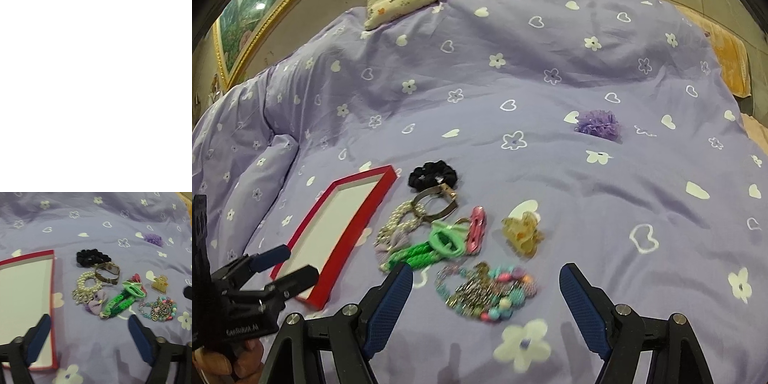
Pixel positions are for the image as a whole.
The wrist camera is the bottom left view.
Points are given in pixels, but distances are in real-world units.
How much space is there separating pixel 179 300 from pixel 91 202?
0.521m

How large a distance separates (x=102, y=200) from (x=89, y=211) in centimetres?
8.8

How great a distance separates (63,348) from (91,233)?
37.1cm

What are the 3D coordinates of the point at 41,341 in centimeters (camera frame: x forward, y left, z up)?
(8.2, 4.3, -4.4)

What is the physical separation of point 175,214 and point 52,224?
719mm

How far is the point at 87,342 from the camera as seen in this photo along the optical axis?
0.573ft

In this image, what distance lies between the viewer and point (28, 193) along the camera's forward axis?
1.046ft

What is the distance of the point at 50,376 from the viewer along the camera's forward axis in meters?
0.123

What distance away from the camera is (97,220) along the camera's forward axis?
452 millimetres

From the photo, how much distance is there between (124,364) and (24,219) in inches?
22.43

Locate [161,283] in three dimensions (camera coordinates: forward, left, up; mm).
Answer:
(249, -155, 11)

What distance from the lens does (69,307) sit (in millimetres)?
220

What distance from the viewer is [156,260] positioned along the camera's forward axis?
333 millimetres

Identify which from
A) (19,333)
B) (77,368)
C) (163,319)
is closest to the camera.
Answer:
(77,368)

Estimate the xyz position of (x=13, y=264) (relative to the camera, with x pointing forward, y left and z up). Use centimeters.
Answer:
(29.1, 25.0, 6.9)

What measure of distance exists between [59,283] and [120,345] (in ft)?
0.592

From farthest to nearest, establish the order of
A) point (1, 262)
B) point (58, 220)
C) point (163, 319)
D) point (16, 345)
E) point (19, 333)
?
point (58, 220), point (1, 262), point (163, 319), point (19, 333), point (16, 345)

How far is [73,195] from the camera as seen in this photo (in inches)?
16.22

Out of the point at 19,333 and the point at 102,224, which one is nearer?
the point at 19,333

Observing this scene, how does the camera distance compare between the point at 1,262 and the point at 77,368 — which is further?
the point at 1,262

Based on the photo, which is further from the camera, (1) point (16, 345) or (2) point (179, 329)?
(2) point (179, 329)

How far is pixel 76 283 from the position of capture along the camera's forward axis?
0.261 metres

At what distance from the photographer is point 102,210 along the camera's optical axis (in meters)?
0.472
